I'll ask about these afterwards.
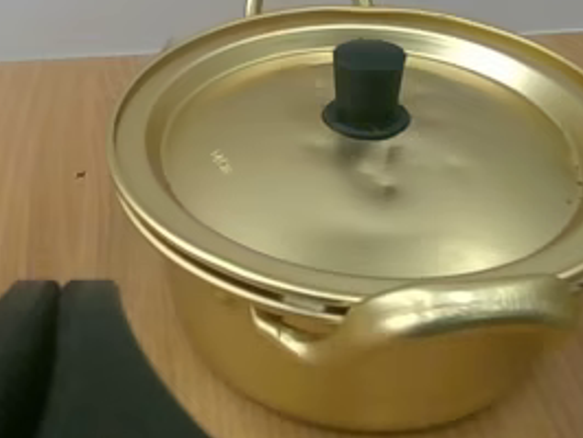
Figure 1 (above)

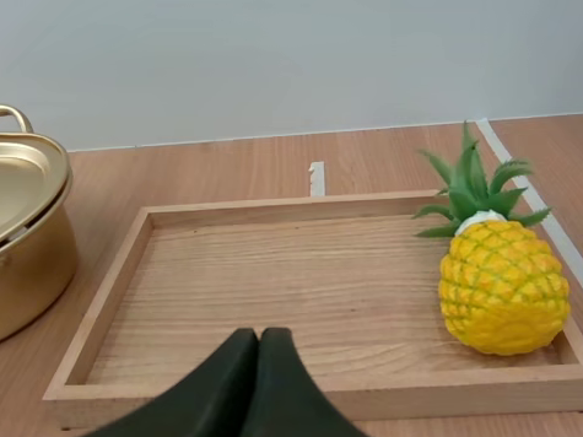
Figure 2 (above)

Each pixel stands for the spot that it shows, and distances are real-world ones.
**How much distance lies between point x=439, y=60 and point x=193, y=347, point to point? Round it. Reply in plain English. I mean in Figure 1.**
It's about 6 inches.

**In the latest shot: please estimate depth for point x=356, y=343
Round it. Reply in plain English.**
It's 10 inches away.

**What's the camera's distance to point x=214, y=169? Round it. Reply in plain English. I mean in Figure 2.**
17 inches or so.

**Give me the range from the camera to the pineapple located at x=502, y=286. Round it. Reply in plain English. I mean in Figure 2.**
Its depth is about 8 inches.

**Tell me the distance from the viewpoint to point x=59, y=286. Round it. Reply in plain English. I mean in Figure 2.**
Looks like 12 inches.

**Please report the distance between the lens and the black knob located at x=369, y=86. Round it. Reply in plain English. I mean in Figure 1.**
I'd estimate 11 inches.

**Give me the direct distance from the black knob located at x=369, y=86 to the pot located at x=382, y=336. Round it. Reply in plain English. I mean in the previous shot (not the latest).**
I get 3 inches.

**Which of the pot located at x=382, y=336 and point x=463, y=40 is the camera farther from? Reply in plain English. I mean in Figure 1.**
point x=463, y=40

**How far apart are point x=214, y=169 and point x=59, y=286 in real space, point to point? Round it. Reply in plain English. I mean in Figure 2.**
About 7 inches.

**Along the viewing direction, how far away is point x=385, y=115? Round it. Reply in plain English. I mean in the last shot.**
The camera is 18 inches from point x=385, y=115.

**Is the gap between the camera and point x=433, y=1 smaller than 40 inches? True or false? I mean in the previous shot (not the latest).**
true

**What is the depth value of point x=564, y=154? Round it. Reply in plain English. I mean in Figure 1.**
I'd say 11 inches.

